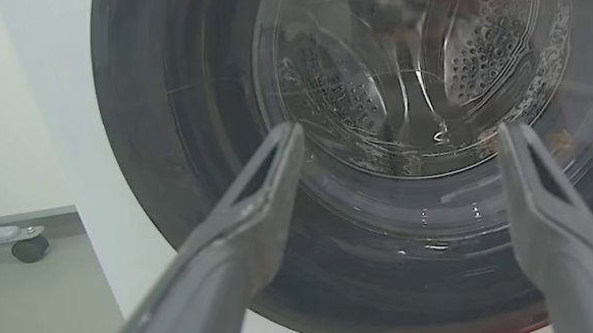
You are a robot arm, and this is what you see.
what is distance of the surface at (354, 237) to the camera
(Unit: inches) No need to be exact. 17 inches
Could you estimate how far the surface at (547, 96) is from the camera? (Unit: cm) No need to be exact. 40 centimetres
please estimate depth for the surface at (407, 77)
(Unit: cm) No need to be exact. 40 centimetres
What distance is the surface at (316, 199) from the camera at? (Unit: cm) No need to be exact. 43 centimetres
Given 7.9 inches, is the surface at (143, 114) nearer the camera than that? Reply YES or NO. NO
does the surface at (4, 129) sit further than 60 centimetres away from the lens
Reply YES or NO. YES
